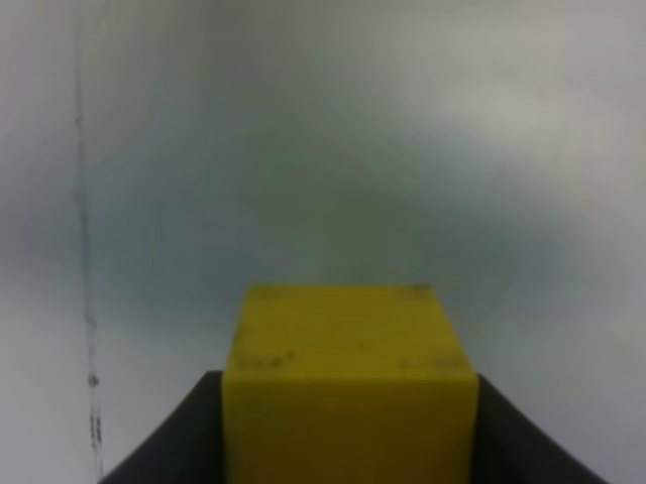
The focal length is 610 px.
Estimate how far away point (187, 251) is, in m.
0.164
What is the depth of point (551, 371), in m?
0.170
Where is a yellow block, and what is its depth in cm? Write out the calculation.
Position in the image: (350, 383)
Edge pixels: (223, 385), (476, 385)
Size in the image = 476 − 223 = 253 px
True size ≈ 4.0 cm
Depth = focal length × true size / size in the image = 610 × 4.0 / 253 = 9.6 cm
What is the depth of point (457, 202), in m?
0.154
